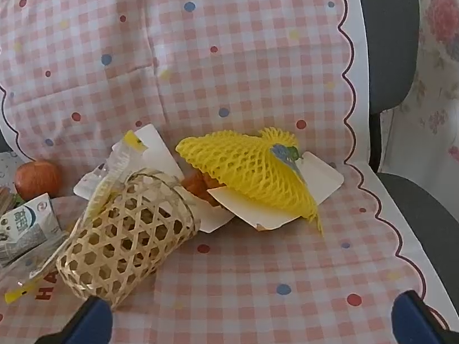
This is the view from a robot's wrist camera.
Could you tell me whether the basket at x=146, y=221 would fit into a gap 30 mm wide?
No
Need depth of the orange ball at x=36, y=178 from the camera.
47.1 cm
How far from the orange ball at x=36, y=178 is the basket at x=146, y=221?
29.7 cm
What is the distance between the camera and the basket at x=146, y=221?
30.6 cm
